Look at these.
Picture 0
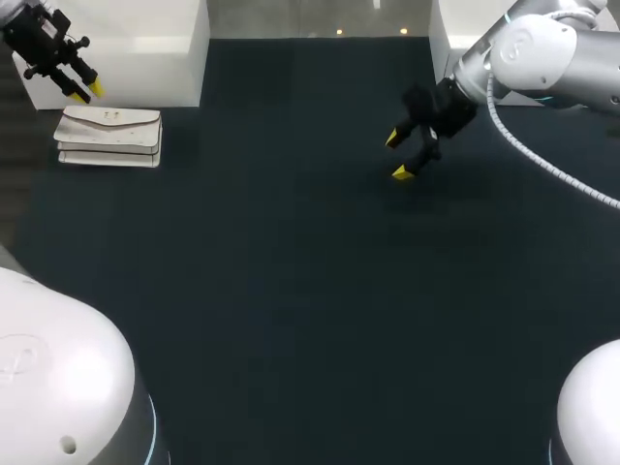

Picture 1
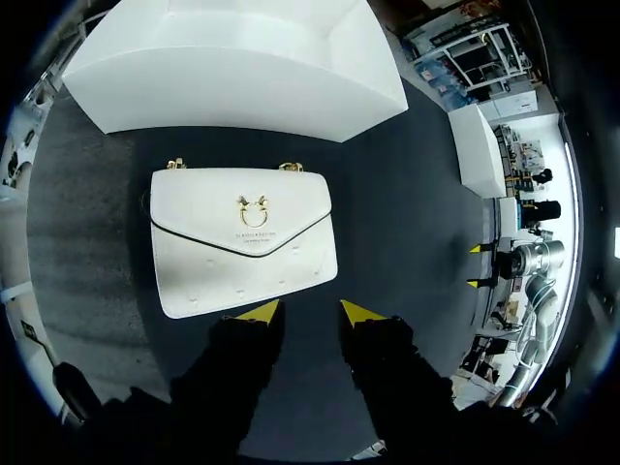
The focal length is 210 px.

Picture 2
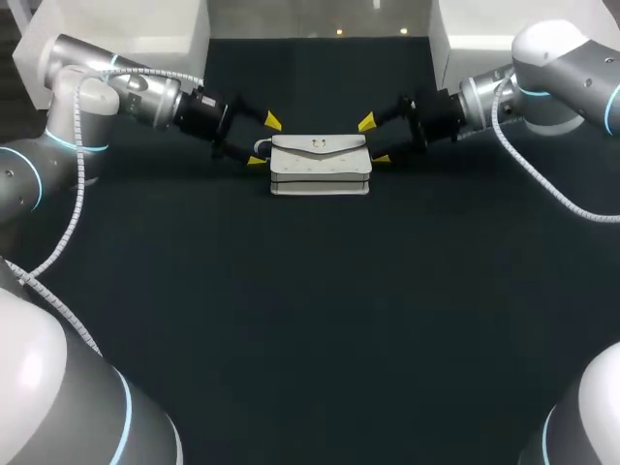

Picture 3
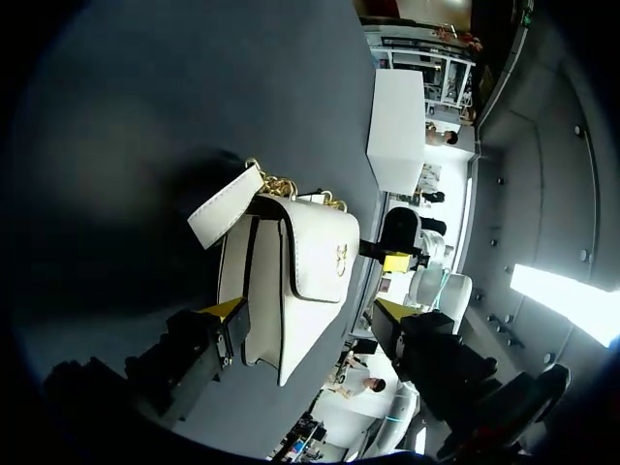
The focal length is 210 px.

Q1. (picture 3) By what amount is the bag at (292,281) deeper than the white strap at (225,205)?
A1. 1.0 inches

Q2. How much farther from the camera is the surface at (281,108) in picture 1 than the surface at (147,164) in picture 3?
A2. 5.1 inches

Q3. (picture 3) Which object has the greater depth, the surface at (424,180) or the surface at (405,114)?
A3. The surface at (424,180)

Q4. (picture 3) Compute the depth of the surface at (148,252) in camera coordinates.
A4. 3.5 inches

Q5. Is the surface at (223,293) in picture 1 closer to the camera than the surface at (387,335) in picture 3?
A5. No

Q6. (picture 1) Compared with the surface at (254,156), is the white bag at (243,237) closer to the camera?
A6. Yes

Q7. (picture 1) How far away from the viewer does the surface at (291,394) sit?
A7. 11.0 inches

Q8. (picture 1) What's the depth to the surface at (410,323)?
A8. 16.8 inches

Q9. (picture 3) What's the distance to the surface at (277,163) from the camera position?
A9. 7.1 inches

